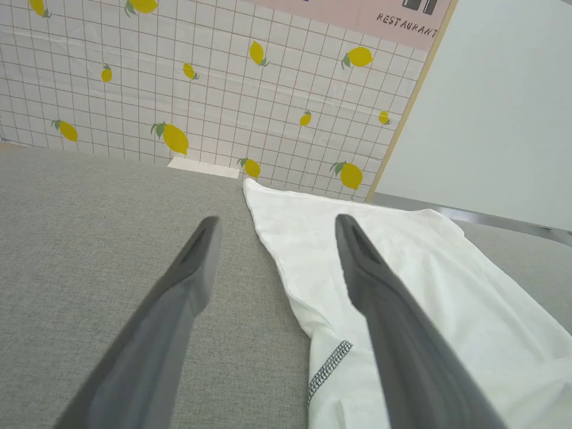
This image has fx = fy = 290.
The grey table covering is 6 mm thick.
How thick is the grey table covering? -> The grey table covering is 6 mm thick.
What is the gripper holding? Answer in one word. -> Nothing
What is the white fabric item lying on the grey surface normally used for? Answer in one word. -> Wearing
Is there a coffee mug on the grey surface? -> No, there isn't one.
How much more depth does the plain white board at (531, 106) have than the garment at (472, 309)? Reply in plain English. -> Depth difference is 73.7 centimetres.
